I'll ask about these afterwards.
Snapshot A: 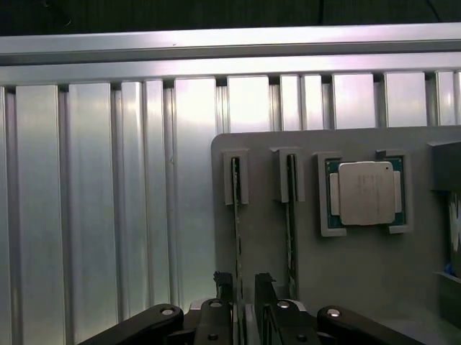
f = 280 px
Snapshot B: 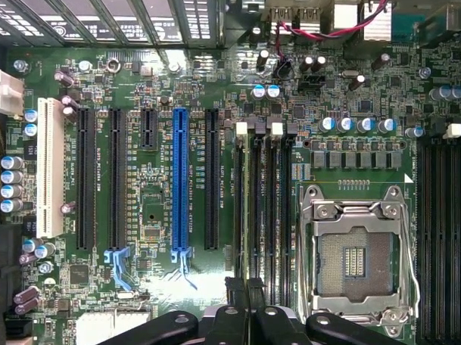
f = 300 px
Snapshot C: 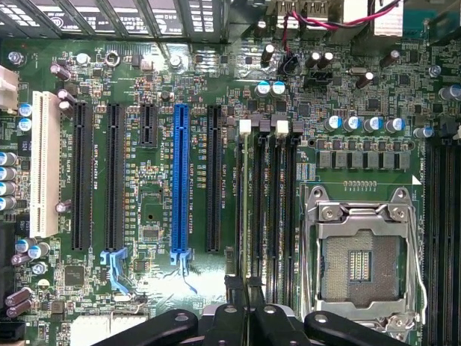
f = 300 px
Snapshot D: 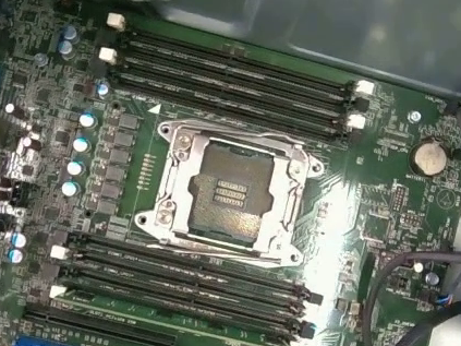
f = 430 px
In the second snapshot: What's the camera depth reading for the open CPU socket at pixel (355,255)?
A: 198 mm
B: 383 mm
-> A
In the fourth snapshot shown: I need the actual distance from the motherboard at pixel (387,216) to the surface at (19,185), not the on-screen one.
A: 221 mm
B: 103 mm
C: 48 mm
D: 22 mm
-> A
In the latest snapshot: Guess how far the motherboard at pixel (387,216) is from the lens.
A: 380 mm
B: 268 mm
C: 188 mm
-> B
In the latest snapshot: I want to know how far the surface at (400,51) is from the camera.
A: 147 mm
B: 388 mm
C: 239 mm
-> C
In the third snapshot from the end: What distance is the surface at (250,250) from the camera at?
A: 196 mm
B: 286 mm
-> A
